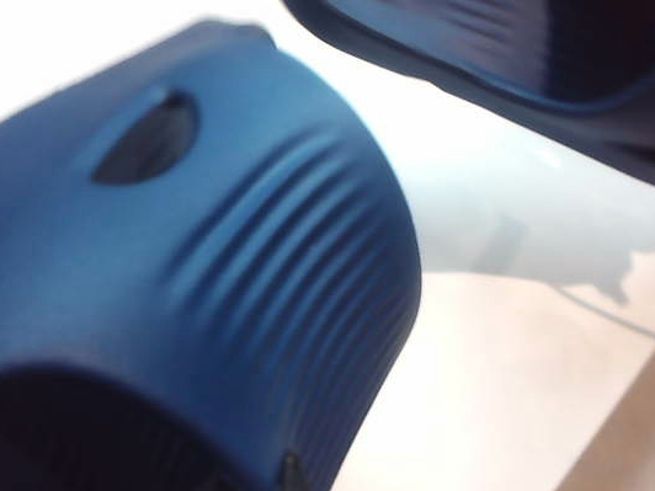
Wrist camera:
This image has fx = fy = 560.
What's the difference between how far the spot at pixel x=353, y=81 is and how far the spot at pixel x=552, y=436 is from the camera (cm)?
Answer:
8.0 cm
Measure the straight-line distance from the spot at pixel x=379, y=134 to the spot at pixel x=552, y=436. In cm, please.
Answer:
19.9 cm
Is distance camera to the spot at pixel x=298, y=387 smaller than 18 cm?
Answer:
yes
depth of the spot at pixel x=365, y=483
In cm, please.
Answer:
24.8 cm
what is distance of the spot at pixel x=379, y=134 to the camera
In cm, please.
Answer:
35.5 cm
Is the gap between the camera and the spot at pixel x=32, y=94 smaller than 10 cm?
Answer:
no
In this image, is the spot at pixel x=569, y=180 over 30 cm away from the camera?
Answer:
yes
